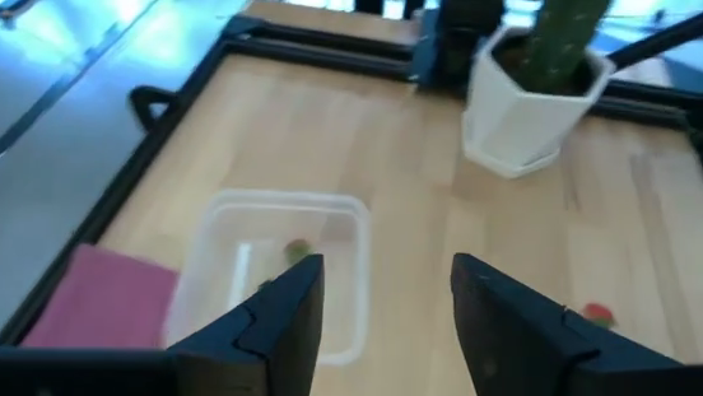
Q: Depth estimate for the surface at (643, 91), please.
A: Approximately 632 mm.
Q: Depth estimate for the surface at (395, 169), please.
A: Approximately 542 mm.
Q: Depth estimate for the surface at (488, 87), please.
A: Approximately 467 mm.
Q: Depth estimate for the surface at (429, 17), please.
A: Approximately 720 mm.
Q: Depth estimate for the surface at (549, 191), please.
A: Approximately 531 mm.
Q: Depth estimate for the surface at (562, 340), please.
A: Approximately 62 mm.
